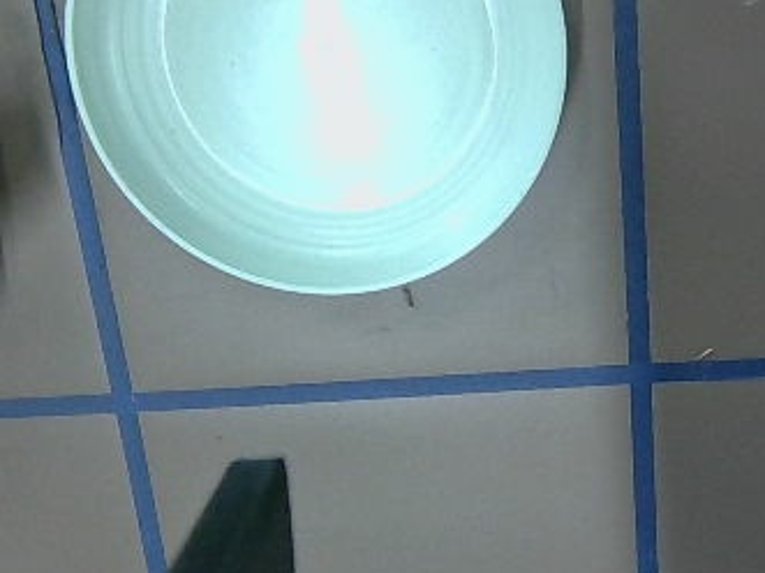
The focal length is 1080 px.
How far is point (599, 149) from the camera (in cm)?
45.8
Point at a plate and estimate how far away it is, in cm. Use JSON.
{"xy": [315, 15], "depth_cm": 43.7}
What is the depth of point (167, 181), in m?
0.448
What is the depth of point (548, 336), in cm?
48.5
